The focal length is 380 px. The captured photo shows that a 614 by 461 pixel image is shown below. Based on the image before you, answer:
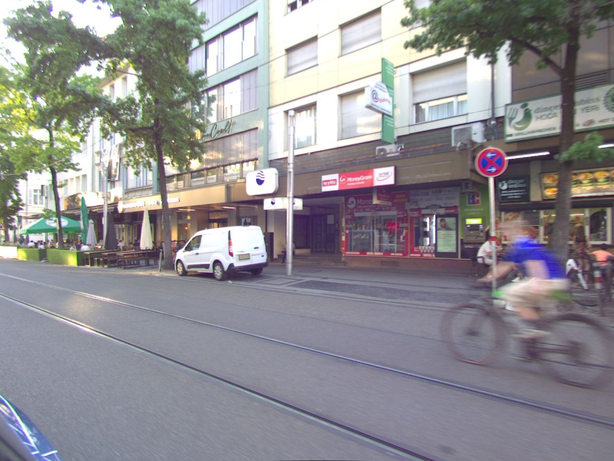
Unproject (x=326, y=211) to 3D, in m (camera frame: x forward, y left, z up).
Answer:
(22.47, -1.16, 1.11)

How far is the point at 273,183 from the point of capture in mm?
15570

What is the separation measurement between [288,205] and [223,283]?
474 centimetres

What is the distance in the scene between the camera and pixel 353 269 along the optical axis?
1509 cm

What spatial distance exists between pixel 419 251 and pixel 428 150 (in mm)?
3607

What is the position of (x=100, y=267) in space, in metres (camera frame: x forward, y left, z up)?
(21.32, 11.22, -1.97)

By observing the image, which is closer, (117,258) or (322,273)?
(322,273)

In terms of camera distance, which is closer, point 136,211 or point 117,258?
point 117,258

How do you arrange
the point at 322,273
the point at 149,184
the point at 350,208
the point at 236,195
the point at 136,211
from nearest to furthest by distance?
1. the point at 322,273
2. the point at 350,208
3. the point at 236,195
4. the point at 136,211
5. the point at 149,184

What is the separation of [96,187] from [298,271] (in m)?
27.3

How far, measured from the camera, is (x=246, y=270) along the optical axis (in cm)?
1317

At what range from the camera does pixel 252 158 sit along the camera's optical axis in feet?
66.2

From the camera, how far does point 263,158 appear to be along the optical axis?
19.5 m

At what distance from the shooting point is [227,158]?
70.8ft

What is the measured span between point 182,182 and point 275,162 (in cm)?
850

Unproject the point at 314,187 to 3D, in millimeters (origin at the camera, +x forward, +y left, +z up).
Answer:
(14211, -299, 1551)

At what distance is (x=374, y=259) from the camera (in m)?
15.3

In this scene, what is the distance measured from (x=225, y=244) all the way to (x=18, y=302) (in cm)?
567

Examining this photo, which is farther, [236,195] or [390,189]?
[236,195]

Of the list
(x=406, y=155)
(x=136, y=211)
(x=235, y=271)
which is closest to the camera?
(x=406, y=155)

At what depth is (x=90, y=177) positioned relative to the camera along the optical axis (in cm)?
3532

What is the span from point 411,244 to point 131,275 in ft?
37.5

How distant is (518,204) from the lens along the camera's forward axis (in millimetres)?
11649
